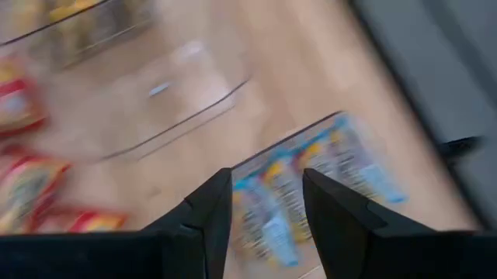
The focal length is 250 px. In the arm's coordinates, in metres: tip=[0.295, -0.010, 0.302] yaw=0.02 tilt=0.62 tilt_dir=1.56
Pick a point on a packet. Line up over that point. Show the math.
Packet: at (254, 204)
Spot straight below the gripper: (249, 201)
Gap right in the picture ≈ 0.007 m
Gap up in the picture ≈ -0.006 m
Picture right, in the arm's axes = (cos(yaw), sin(yaw)) = (cos(0.02), sin(0.02)) = (1.000, 0.020)
Picture up, in the arm's axes = (-sin(yaw), cos(yaw)) = (-0.020, 1.000)
Move = gap right * picture right + gap up * picture up = 0.007 * (1.000, 0.020) + (-0.006) * (-0.020, 1.000) = (0.007, -0.006) m
Goal = tip + move = (0.295, -0.010) + (0.007, -0.006) = (0.302, -0.016) m
Distance to move = sqrt(0.007^2 + (-0.006)^2) = 0.009 m
Already lined up (within 0.02 m)? 0.009 < 0.02, so yes
